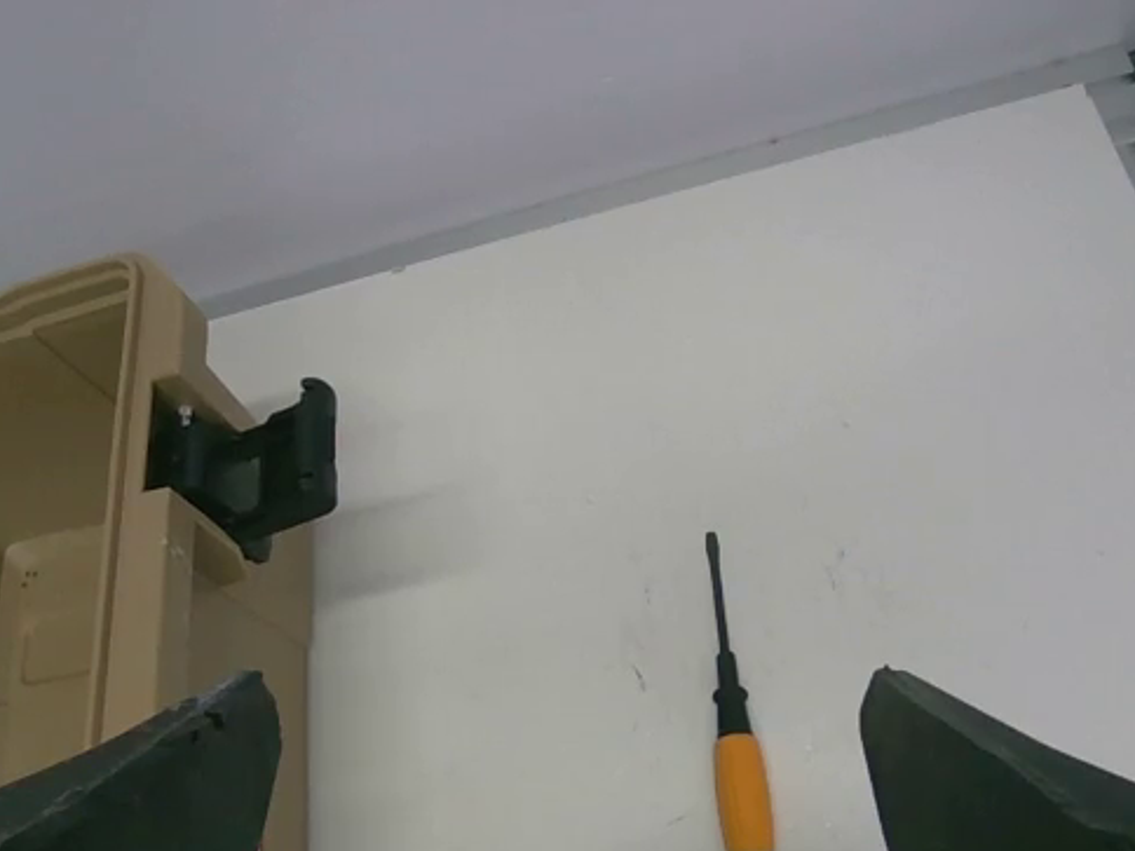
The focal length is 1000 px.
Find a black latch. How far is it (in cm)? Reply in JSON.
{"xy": [254, 458], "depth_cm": 41.4}
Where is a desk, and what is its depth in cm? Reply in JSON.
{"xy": [993, 352], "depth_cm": 49.6}
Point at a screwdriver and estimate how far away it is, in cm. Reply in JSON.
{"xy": [730, 704], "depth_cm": 44.7}
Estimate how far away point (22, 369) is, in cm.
44.6
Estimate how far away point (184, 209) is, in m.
0.591
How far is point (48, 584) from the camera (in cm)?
57.3
